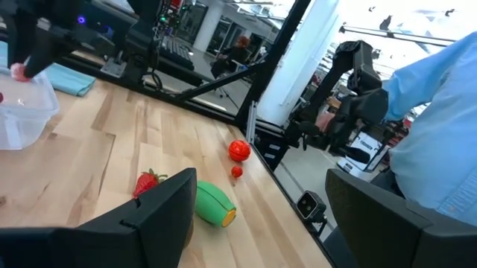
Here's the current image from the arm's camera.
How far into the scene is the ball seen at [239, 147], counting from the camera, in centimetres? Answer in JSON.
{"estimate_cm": 59.5}

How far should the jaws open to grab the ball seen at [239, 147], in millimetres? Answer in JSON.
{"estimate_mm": 54}

